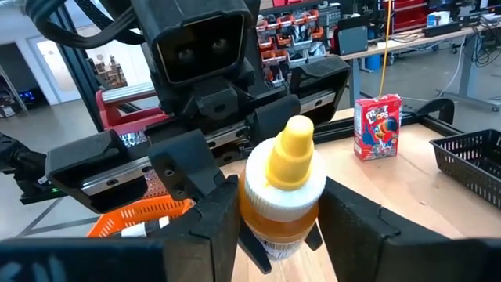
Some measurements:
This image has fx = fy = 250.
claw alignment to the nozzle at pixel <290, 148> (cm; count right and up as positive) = (0.1, 2.8)
